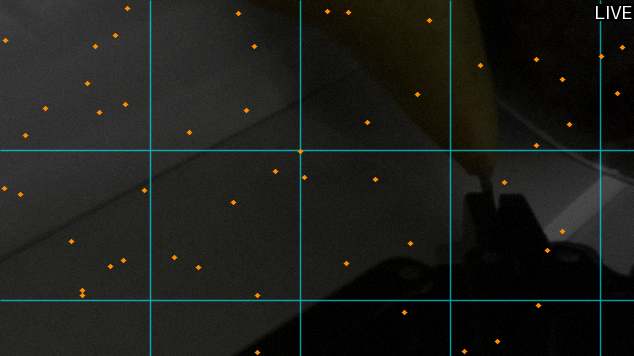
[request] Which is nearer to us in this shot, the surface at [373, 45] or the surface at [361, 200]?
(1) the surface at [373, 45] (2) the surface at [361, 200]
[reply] 1
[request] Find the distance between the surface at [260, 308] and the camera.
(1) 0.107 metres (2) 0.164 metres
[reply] 2
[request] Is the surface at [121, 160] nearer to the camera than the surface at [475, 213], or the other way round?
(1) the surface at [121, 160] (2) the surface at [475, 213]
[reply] 2
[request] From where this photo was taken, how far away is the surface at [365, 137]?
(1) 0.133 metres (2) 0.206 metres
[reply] 2
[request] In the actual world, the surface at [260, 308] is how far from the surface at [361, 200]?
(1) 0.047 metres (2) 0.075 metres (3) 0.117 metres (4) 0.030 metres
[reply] 1
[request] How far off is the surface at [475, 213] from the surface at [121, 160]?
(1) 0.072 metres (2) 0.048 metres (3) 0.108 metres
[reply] 3
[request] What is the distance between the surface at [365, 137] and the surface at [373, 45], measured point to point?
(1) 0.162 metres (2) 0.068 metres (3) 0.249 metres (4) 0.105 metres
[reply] 2
